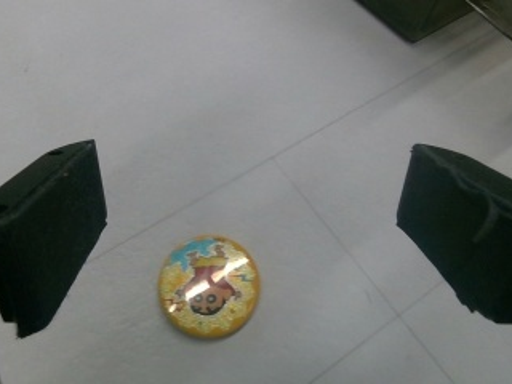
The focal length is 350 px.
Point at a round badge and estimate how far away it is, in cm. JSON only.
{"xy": [208, 282], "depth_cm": 14.8}
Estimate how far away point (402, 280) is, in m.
0.152
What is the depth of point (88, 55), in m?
0.219
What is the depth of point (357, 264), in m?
0.156
